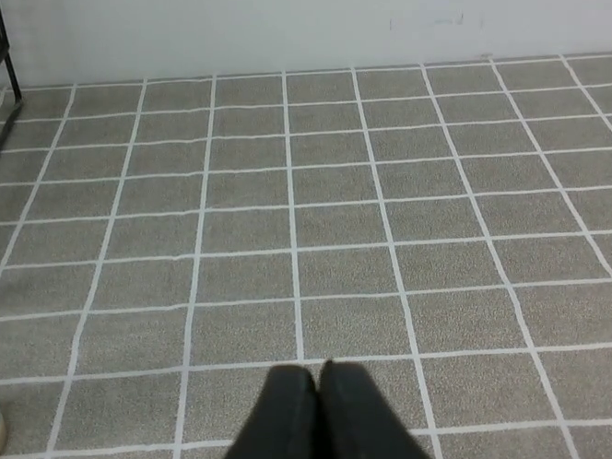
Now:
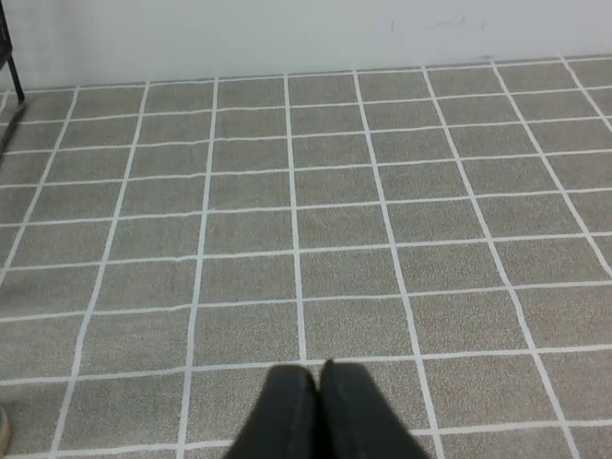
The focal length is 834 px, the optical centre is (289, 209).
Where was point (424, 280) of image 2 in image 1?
[422, 278]
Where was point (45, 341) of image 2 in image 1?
[41, 340]
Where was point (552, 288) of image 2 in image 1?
[551, 286]
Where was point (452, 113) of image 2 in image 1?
[450, 111]
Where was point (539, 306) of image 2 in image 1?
[538, 304]
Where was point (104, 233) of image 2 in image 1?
[101, 232]
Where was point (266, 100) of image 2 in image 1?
[264, 98]
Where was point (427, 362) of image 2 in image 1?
[425, 361]
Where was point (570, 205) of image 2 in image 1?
[568, 204]
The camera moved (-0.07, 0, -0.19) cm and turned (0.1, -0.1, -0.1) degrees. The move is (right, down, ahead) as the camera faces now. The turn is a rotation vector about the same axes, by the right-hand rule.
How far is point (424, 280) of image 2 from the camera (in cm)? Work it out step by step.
Same point in image 1: (422, 278)
Lens distortion: small
Corrected for the turn = (422, 278) rotated by (-0.1, 0.1, 0.1) degrees = (423, 280)
Disparity in x = 423 − 424 = -1 px, too small to triangulate
Depth by eye ≈ 38.0 cm
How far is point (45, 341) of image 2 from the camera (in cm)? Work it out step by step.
Same point in image 1: (41, 340)
Lens distortion: small
Corrected for the turn = (41, 340) rotated by (-0.1, 0.1, 0.1) degrees = (42, 341)
Disparity in x = 42 − 45 = -3 px, too small to triangulate
Depth by eye ≈ 36.6 cm
